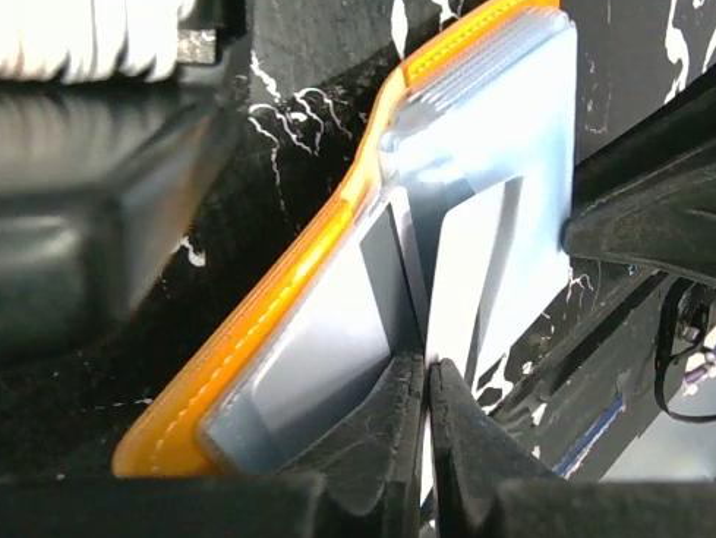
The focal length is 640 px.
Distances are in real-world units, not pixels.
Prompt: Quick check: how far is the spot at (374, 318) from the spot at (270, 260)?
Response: 3.0 centimetres

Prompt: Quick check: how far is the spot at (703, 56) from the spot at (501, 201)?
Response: 18.2 centimetres

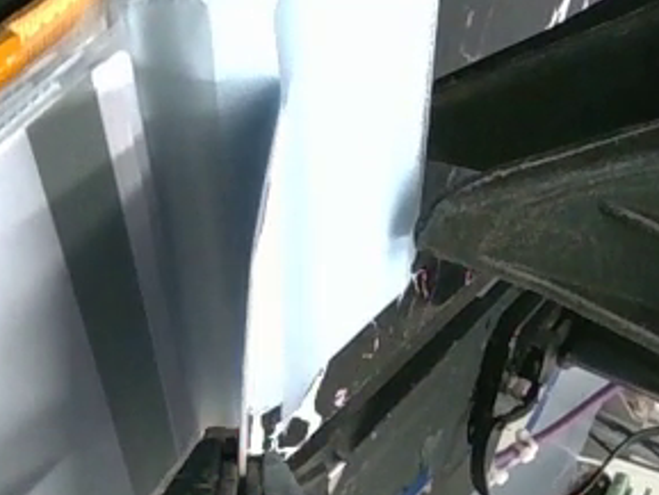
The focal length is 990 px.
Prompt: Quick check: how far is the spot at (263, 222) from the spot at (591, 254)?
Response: 8.3 centimetres

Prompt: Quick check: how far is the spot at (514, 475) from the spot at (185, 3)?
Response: 48.0 centimetres

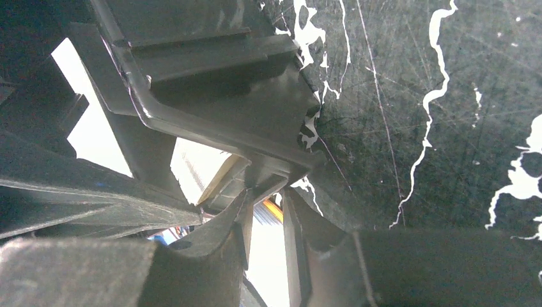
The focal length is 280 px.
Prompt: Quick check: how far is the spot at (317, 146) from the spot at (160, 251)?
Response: 11.8 centimetres

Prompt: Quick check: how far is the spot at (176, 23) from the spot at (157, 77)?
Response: 3.3 centimetres

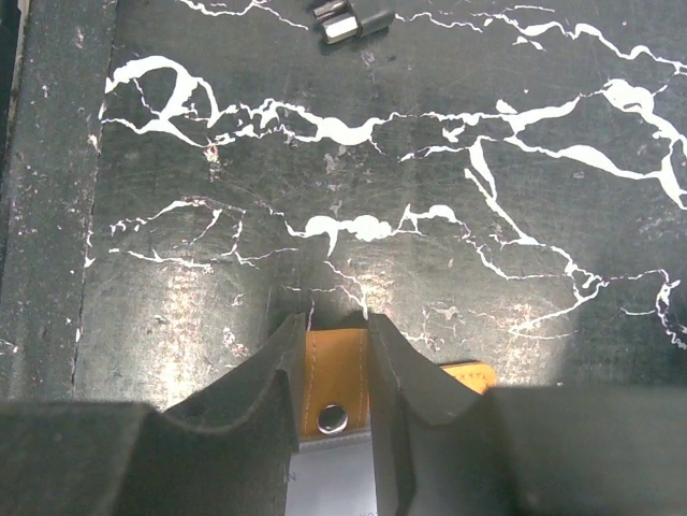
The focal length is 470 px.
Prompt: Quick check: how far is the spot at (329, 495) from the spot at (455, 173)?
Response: 11.3 centimetres

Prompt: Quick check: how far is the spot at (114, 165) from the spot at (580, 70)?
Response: 16.8 centimetres

